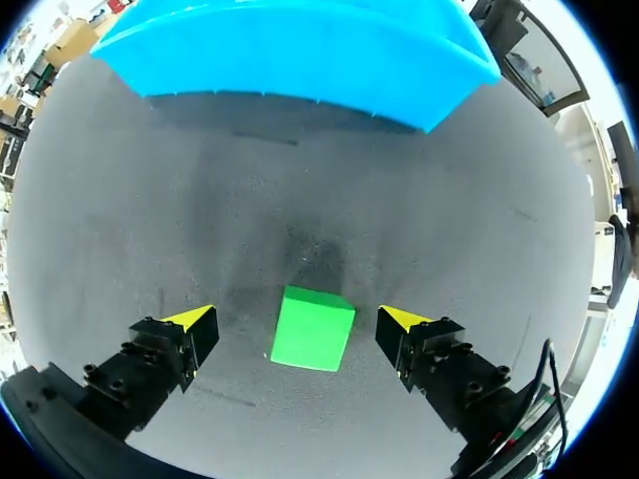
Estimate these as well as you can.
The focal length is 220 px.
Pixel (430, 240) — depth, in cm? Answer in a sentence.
Relative to the camera, pixel (430, 240) sits at a depth of 11 cm.
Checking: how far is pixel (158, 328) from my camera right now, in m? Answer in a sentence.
Pixel (158, 328) has a depth from the camera of 0.06 m.
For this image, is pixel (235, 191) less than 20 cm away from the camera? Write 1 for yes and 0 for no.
1
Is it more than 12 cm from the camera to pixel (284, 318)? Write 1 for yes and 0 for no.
0
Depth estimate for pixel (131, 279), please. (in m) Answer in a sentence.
The z-distance from the camera to pixel (131, 279) is 0.10 m.
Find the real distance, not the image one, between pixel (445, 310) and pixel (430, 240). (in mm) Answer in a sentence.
A straight line from pixel (445, 310) to pixel (430, 240) would be 44 mm long.
